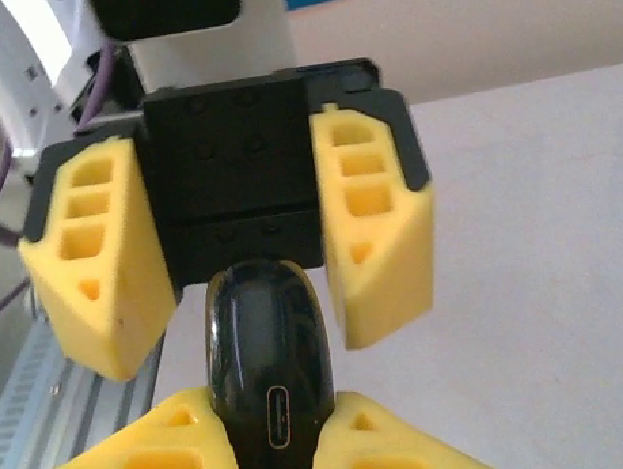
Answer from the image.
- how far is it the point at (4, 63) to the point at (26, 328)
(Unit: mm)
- 249 mm
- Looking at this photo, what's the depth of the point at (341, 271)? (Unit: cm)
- 11.1 cm
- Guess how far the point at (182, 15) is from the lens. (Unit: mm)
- 141 mm
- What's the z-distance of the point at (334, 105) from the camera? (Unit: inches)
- 5.8 in
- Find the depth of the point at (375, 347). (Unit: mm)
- 396 mm
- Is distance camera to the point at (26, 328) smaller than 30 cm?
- no
